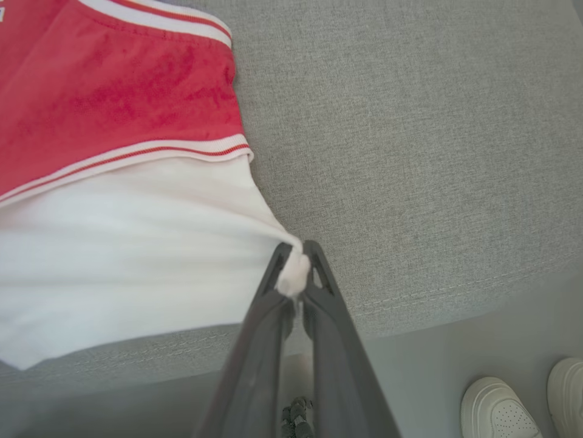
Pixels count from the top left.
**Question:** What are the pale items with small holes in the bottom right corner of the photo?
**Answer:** a pair of shoes

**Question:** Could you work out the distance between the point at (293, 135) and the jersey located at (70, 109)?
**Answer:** 12.3 cm

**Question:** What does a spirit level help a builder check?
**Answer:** It helps check whether a surface is perfectly horizontal or vertical.

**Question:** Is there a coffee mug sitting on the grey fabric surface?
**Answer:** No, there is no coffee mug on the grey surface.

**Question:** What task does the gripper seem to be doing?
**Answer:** folding or straightening a garment

